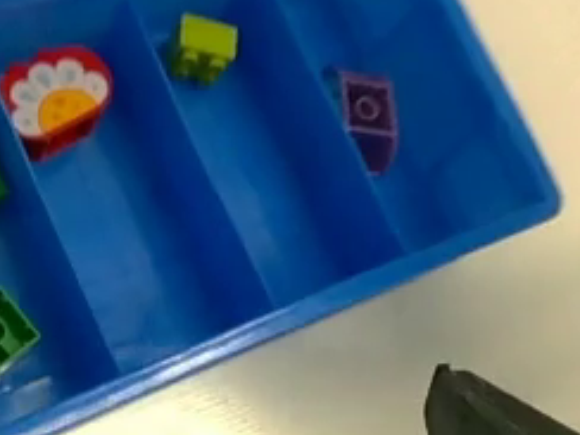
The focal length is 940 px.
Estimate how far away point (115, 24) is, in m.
0.482
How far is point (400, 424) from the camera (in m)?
0.508
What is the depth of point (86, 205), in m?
0.481
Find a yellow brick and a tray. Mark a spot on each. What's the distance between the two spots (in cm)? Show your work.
Yellow brick: at (207, 46), depth ≈ 49.9 cm
Tray: at (229, 336), depth ≈ 40.2 cm
Offset across the image ≈ 14.9 cm
Depth offset = 49.9 − 40.2 = 9.7 cm
Straight-line distance = √(offset across the image² + depth offset²) = √(14.9² + 9.7²) = 17.8 cm
